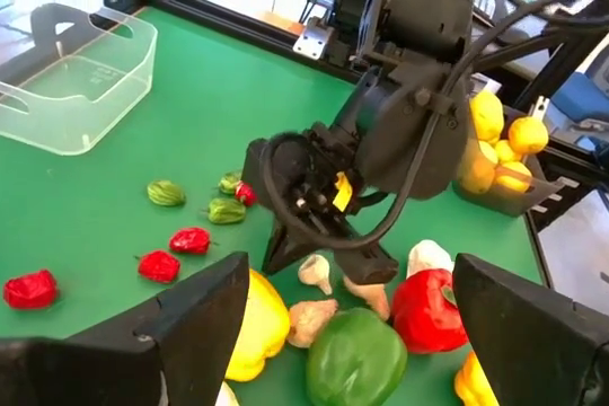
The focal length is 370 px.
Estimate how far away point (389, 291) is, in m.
0.41
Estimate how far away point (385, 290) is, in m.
0.41
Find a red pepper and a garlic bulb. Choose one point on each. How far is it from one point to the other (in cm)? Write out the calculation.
Red pepper: pixel (426, 317), depth ≈ 32.0 cm
Garlic bulb: pixel (314, 270), depth ≈ 37.0 cm
Offset in the image plane ≈ 10.5 cm
Depth offset = 37.0 - 32.0 = 5.0 cm
Straight-line distance = √(offset in the image plane² + depth offset²) = √(10.5² + 5.0²) = 11.6 cm
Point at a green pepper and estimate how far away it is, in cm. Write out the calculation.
Position in the image: (356, 353)
Edge pixels: (308, 356), (406, 356)
Apparent size = 406 - 308 = 98 px
True size ≈ 7.7 cm
Depth = focal length · true size / apparent size = 370 · 7.7 / 98 = 29.1 cm
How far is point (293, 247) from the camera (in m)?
0.32
